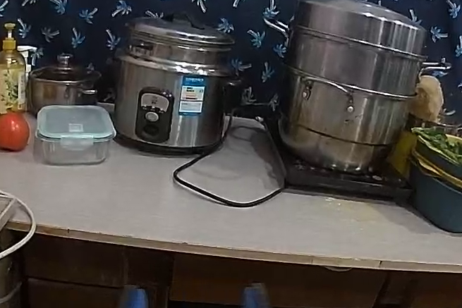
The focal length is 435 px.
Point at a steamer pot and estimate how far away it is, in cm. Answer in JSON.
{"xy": [354, 77], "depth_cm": 73.5}
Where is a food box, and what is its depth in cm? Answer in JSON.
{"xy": [74, 132], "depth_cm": 77.4}
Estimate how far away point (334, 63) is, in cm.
74.1
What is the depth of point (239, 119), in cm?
120.8
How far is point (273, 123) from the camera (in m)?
1.027
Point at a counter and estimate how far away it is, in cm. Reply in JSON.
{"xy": [262, 213], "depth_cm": 72.6}
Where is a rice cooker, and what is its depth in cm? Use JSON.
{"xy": [170, 93], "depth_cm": 83.0}
